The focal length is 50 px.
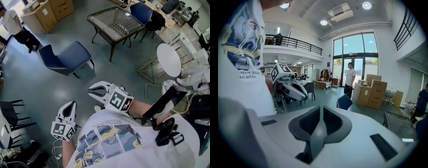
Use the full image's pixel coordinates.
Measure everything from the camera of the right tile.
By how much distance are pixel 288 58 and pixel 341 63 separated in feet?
14.888

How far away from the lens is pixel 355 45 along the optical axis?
9.206ft

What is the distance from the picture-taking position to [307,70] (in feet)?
21.765

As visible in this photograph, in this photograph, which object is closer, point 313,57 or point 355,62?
point 355,62

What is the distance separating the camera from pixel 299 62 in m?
5.058

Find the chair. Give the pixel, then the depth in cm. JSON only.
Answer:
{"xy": [344, 102], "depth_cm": 71.7}

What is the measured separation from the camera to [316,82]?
3.858 metres

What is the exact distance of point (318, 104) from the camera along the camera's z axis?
1.773m

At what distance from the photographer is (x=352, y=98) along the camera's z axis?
7.316 feet

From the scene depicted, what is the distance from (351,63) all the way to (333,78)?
257.2 cm

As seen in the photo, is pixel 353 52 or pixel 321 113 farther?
pixel 353 52

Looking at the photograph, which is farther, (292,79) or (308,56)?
(308,56)

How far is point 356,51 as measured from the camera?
2863mm

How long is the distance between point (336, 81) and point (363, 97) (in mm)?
2631

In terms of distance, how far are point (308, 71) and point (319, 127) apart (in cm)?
649.3

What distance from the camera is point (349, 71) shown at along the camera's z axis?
1711mm

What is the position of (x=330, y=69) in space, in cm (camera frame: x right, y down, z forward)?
(66.7, -124.8, 421.0)

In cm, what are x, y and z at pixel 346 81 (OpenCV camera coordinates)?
(94.7, -9.9, 187.1)
